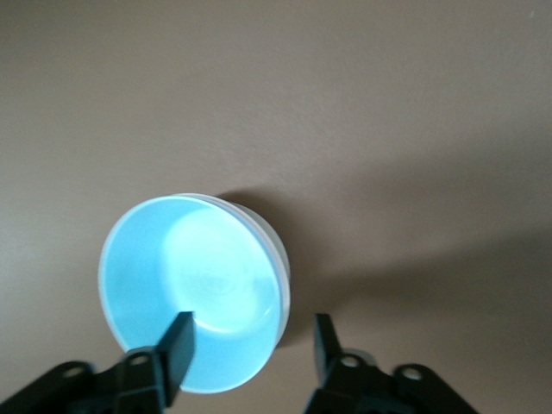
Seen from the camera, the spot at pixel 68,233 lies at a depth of 29.4 cm.
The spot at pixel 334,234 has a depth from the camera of 22.9 cm.
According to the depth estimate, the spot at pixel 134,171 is 26.7 cm from the camera.
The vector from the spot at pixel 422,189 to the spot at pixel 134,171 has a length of 21.4 cm.
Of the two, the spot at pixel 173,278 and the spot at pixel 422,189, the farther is the spot at pixel 173,278.
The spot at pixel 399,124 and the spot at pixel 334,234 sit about 8.2 cm from each other.
